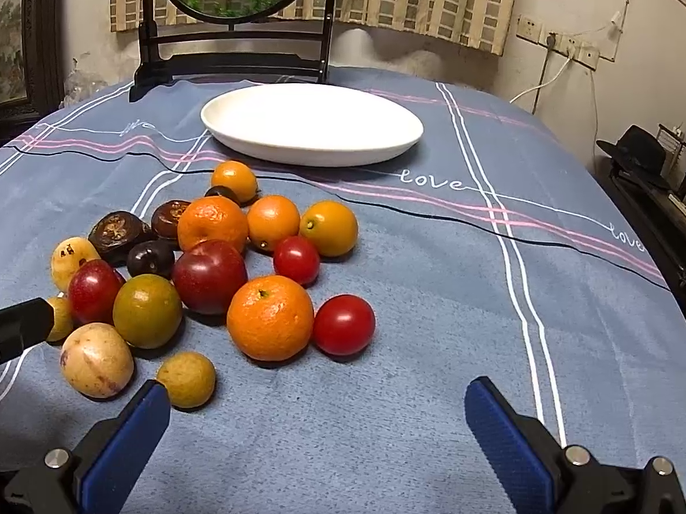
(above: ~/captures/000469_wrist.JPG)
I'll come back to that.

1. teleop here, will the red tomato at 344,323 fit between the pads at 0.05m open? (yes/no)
yes
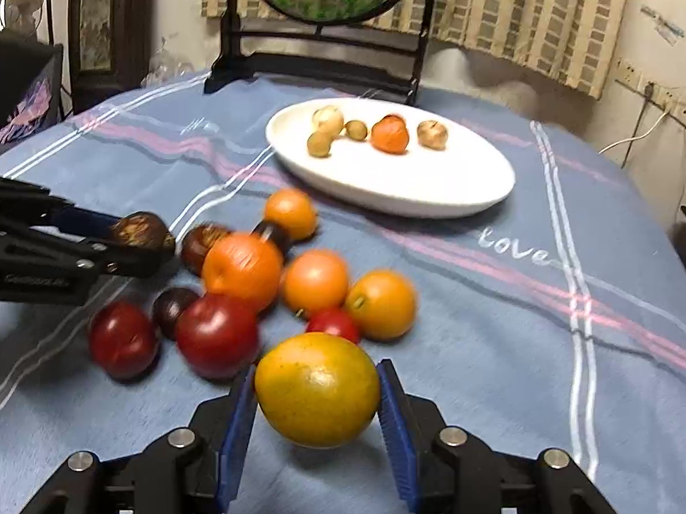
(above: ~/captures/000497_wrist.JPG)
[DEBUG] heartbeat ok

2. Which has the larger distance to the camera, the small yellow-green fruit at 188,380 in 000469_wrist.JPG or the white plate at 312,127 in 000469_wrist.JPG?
the white plate
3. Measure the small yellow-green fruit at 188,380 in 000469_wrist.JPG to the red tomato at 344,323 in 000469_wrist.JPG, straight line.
0.078m
